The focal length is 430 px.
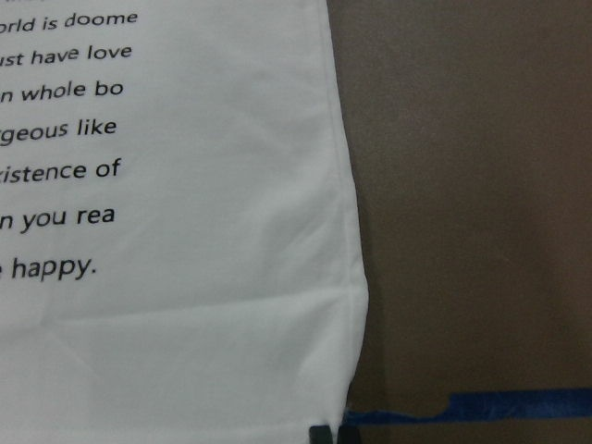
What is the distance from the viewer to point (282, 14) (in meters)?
0.226

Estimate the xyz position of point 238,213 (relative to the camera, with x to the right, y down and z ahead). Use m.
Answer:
(-0.026, -0.003, 0.187)

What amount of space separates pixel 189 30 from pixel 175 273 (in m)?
0.130

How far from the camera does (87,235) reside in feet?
0.608

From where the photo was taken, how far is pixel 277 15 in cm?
22.6

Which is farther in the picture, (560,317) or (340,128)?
(340,128)

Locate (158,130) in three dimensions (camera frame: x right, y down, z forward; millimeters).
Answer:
(-65, -42, 202)

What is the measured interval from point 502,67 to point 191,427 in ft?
0.706

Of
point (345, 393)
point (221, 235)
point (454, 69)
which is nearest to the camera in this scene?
point (345, 393)

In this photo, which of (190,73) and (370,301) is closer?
(370,301)

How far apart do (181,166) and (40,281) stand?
7.6cm

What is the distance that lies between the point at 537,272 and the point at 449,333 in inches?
1.82

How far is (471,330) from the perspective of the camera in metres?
0.169

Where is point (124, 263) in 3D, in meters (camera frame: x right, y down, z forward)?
(-0.073, 0.018, 0.181)

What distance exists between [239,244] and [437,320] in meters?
0.087

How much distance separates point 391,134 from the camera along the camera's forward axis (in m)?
0.201

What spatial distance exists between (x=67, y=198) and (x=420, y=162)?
15.9 cm

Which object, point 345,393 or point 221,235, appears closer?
point 345,393

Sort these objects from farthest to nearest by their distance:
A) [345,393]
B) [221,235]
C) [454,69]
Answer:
[454,69] > [221,235] > [345,393]

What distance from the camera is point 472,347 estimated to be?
167 millimetres

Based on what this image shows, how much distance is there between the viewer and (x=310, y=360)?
16.5 centimetres

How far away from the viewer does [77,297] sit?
0.578ft

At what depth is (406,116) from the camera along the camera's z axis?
20.4 cm
